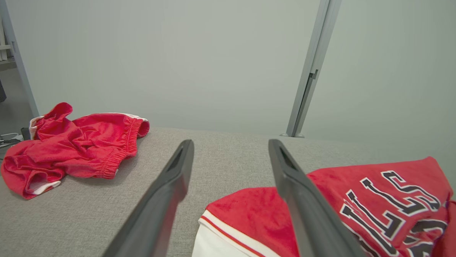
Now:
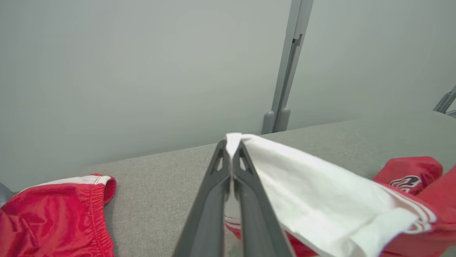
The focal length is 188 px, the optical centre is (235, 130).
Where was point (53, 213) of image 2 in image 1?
[103, 128]
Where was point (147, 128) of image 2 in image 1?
[179, 123]
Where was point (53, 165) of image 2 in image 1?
hidden
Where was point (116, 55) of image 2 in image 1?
[173, 61]
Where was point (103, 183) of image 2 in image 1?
[142, 120]
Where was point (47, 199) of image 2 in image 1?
[101, 123]
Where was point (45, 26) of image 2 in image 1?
[135, 32]
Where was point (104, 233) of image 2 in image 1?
[133, 143]
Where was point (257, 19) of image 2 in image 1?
[280, 53]
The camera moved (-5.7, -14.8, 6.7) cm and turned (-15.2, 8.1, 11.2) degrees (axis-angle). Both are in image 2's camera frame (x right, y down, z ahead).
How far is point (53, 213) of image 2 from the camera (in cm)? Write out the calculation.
In image 1: (103, 128)
Lens distortion: too large to triangulate
Estimated depth ≈ 23.7 cm
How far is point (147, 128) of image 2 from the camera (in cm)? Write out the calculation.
In image 1: (179, 123)
Lens distortion: small
Corrected for the turn = (179, 123) rotated by (15.2, -8.1, -11.2) degrees = (140, 85)
Disparity in y = 85 - 128 = -43 px
Pixels from centre = 85 - 130 = -45 px
Depth = (focal length × move down - pixels from centre × move ahead) / disparity = (188 × (-14.8) - (-45) × 6.7) / (-43) = (-2782.4 - (-301.5)) / (-43) = -2480.9 / (-43) = 57.7 cm
